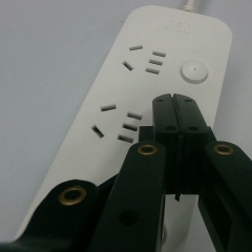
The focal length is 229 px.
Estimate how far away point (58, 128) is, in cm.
14.8
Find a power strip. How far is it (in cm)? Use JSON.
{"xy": [144, 94], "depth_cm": 12.4}
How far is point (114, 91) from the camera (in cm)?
12.5
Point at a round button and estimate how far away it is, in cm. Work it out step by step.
Location: (193, 72)
Edges: (181, 71), (208, 71)
Size in the image = 208 - 181 = 27 px
Actual size ≈ 1.5 cm
Depth = focal length · actual size / size in the image = 229 · 1.5 / 27 = 12.7 cm
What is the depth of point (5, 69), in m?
0.17
